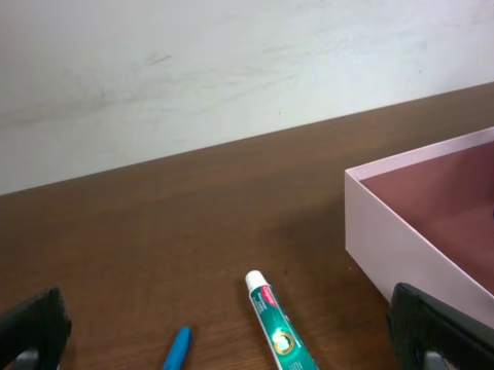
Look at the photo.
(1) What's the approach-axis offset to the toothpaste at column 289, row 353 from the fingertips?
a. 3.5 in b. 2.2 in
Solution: a.
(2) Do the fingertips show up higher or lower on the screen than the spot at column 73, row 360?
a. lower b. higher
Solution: b.
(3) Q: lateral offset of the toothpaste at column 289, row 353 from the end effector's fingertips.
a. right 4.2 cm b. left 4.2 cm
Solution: a.
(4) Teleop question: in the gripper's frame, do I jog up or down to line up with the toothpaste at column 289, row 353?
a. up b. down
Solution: b.
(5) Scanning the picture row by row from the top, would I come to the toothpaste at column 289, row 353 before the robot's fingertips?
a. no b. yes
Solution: a.
